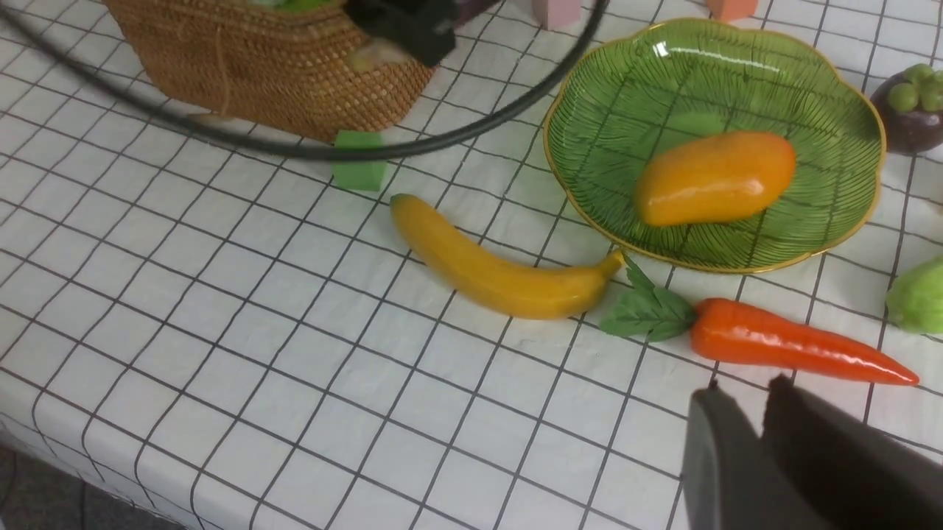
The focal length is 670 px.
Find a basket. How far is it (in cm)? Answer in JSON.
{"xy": [247, 61], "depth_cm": 52.7}
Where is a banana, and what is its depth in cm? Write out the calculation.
Location: (532, 293)
Edge pixels: (405, 240), (604, 294)
Apparent span = sqrt((604 - 405)^2 + (294 - 240)^2) = 206 px
Actual span: about 15.6 cm
Depth = focal length * actual span / apparent span = 670 * 15.6 / 206 = 50.7 cm
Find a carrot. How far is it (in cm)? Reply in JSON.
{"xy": [741, 336], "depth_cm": 43.1}
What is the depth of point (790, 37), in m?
0.556
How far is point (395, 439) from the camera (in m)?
0.449
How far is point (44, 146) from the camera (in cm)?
61.4
